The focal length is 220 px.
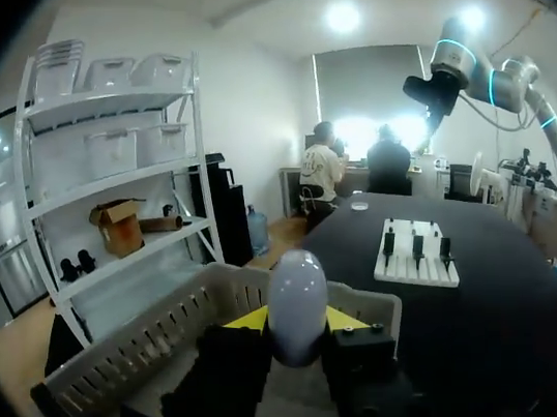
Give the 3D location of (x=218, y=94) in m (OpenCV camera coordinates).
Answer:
(-0.624, -1.172, 1.965)

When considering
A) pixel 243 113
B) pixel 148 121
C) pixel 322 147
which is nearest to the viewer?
pixel 148 121

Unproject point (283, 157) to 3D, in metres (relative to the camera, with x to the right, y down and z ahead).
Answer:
(0.056, -0.676, 2.854)

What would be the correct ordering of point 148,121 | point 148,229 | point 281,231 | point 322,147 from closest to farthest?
point 148,229 < point 148,121 < point 322,147 < point 281,231

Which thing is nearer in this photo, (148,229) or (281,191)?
(148,229)

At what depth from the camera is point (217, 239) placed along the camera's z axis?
4.848 ft

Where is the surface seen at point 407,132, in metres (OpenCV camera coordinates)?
(1.661, -1.033, 2.382)

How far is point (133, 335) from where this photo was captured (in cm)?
17.2

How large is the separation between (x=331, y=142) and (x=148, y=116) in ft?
5.434

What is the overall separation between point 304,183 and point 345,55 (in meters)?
2.194

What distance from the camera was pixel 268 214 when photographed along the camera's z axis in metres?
2.727

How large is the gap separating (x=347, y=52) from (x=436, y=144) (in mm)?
1817

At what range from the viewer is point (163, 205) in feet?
5.211

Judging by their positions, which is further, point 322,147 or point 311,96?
point 311,96

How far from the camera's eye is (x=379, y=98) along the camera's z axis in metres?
2.461

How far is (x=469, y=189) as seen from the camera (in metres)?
1.271

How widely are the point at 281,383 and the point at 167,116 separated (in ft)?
6.031

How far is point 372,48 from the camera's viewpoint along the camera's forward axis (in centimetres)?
225.1

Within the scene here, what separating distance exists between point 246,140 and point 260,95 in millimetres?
635

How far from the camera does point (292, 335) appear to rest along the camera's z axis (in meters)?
0.080

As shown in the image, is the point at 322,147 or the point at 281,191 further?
the point at 281,191

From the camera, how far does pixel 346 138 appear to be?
2.906m

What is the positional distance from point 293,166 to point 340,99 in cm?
121.4
